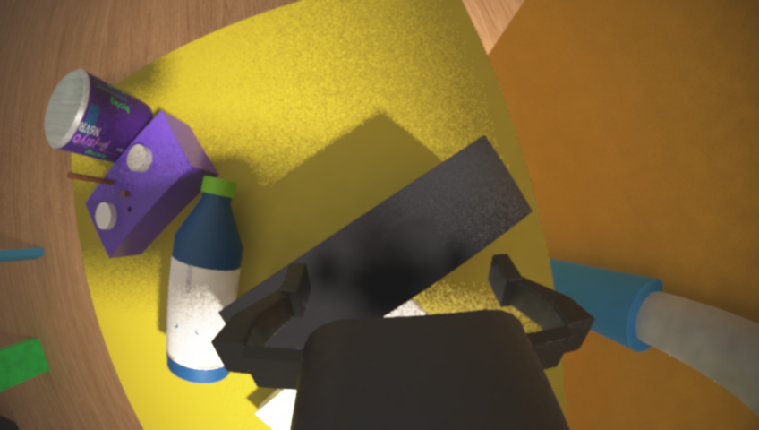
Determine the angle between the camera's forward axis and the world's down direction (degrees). 2
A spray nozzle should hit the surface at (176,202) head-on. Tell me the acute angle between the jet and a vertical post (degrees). 90
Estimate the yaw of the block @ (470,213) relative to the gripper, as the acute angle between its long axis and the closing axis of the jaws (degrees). 31
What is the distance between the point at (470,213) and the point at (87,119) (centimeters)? 30.5
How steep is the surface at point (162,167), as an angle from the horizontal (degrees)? 0
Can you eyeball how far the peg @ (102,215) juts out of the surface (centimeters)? 0.8
